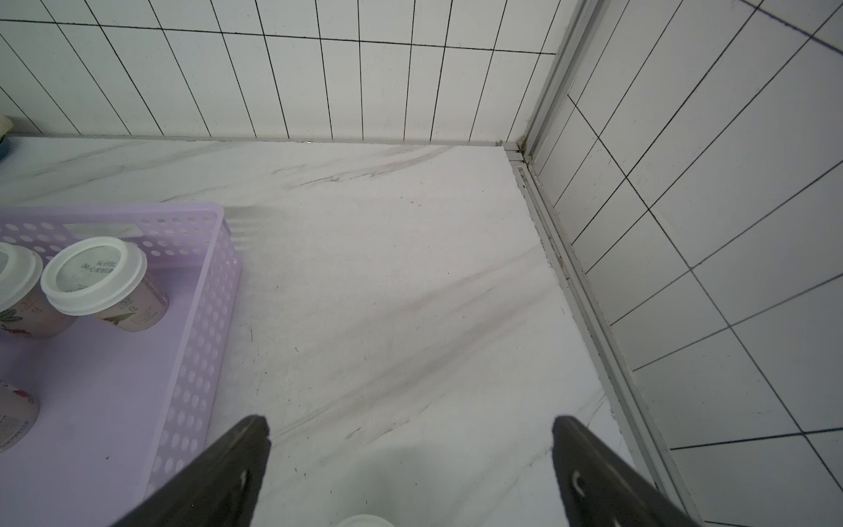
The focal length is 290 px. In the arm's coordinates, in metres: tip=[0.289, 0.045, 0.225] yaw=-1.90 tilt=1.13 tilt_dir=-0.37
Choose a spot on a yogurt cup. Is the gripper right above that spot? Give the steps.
Yogurt cup: at (98, 280)
Spot straight below the gripper: (389, 481)
Gap right in the picture ~ -0.274 m
Gap up in the picture ~ 0.130 m
Picture right, in the arm's axes = (cos(yaw), sin(yaw)) = (cos(-1.90), sin(-1.90)) = (-0.323, -0.946)
Picture up, in the arm's axes = (-sin(yaw), cos(yaw)) = (0.946, -0.323)
Move = gap right * picture right + gap up * picture up = -0.274 * (-0.323, -0.946) + 0.130 * (0.946, -0.323) = (0.211, 0.217) m
Target = tip + move = (0.289, 0.045) + (0.211, 0.217) = (0.500, 0.262) m
Length of the move = sqrt(0.211**2 + 0.217**2) = 0.303 m
Lined up (within 0.02 m)? 0.303 >= 0.02, so no
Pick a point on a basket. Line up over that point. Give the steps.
Basket: at (124, 388)
Spot straight below the gripper: (389, 481)
Gap right in the picture ~ -0.255 m
Gap up in the picture ~ 0.062 m
Picture right, in the arm's axes = (cos(yaw), sin(yaw)) = (cos(-1.90), sin(-1.90)) = (-0.323, -0.946)
Picture up, in the arm's axes = (-sin(yaw), cos(yaw)) = (0.946, -0.323)
Move = gap right * picture right + gap up * picture up = -0.255 * (-0.323, -0.946) + 0.062 * (0.946, -0.323) = (0.141, 0.221) m
Target = tip + move = (0.289, 0.045) + (0.141, 0.221) = (0.430, 0.266) m
Length of the move = sqrt(0.141**2 + 0.221**2) = 0.262 m
Lined up before the move (within 0.02 m)? 0.262 >= 0.02, so no
